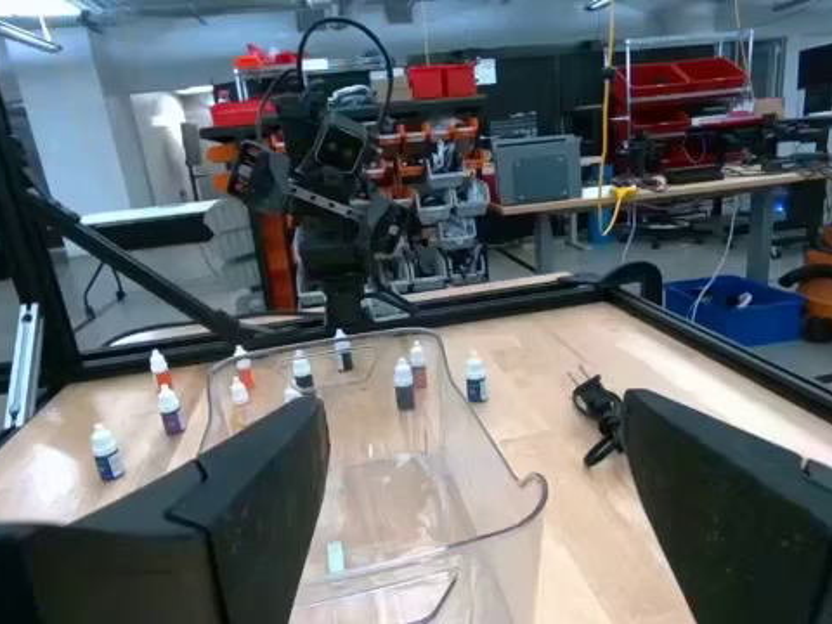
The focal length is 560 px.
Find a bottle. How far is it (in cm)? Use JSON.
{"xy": [106, 456], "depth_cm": 46.0}
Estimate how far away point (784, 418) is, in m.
0.446
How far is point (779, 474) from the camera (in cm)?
7.0
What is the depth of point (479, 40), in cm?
412.4
